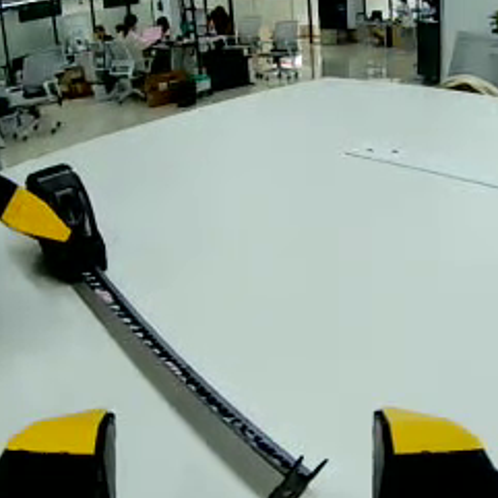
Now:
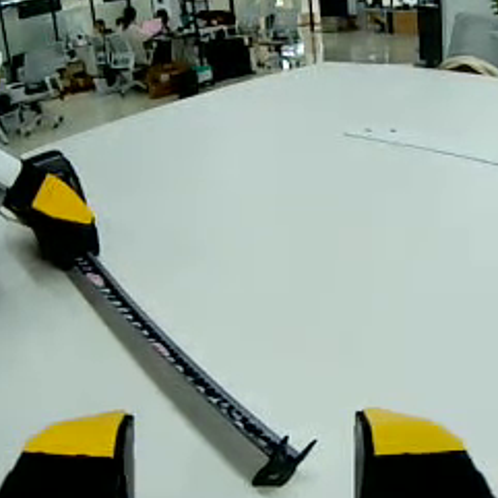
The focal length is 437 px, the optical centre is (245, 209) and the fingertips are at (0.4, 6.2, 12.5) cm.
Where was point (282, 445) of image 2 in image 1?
[296, 465]
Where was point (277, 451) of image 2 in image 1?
[292, 470]
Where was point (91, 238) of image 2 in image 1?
[99, 253]
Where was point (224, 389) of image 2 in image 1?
[236, 409]
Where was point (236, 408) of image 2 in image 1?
[249, 427]
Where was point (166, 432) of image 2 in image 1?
[178, 450]
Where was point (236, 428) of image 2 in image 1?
[250, 447]
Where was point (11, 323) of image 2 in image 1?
[16, 334]
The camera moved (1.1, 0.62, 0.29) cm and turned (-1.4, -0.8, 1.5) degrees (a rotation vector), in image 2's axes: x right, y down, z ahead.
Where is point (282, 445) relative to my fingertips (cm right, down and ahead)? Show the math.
Match in image 1: (296, 465)
Lens distortion: too large to triangulate
Estimated depth ≈ 14.9 cm
Right of the camera ≈ 1.4 cm
Down from the camera ≈ 9.0 cm
From the fingertips = (right, down, depth) - fingertips = (1.4, 9.0, 14.9) - (0.4, 6.2, 12.5) = (1.0, 2.8, 2.4) cm
Between the fingers? no
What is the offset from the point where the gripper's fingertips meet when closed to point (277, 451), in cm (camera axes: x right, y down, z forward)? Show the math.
Match in image 1: (292, 470)
Lens distortion: too large to triangulate
Estimated depth ≈ 14.9 cm
Right of the camera ≈ 1.2 cm
Down from the camera ≈ 9.3 cm
From the fingertips = (right, down, depth) - fingertips = (1.2, 9.3, 14.9) - (0.4, 6.2, 12.5) = (0.8, 3.1, 2.4) cm
Between the fingers? no
